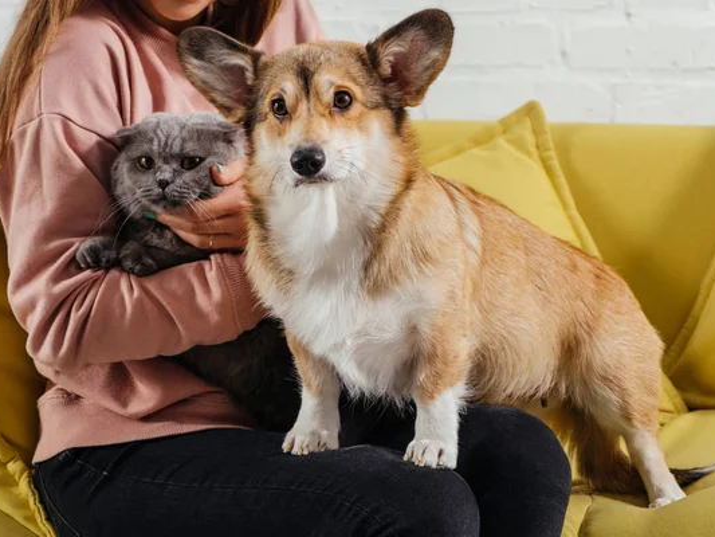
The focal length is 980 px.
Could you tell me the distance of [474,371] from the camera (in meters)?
1.59

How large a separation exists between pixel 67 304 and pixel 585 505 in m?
0.93

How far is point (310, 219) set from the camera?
4.47 ft

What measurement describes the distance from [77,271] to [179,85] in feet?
1.35

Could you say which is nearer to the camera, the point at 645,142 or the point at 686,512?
the point at 686,512

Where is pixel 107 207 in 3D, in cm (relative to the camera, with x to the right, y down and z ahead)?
(-38, -9, 148)

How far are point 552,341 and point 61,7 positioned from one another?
3.16 ft

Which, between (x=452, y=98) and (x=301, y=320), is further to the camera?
(x=452, y=98)

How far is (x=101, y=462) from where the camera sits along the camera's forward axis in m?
1.45

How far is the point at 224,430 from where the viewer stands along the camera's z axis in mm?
1461

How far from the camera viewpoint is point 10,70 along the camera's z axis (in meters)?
1.54

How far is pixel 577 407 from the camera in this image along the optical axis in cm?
173

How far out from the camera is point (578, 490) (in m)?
1.78

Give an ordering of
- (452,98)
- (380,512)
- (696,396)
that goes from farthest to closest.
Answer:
(452,98) → (696,396) → (380,512)

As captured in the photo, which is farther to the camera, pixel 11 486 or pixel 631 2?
pixel 631 2

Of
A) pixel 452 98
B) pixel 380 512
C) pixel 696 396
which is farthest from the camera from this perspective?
pixel 452 98

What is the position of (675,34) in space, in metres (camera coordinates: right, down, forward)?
(0.80, -0.59, 2.45)

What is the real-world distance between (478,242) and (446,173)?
65cm

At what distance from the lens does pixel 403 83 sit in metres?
1.37

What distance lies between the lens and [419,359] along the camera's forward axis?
4.58 feet

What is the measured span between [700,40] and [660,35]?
98mm

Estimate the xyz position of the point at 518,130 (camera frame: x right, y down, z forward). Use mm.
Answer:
(366, -313, 2225)

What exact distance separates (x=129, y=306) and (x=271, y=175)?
0.28 m
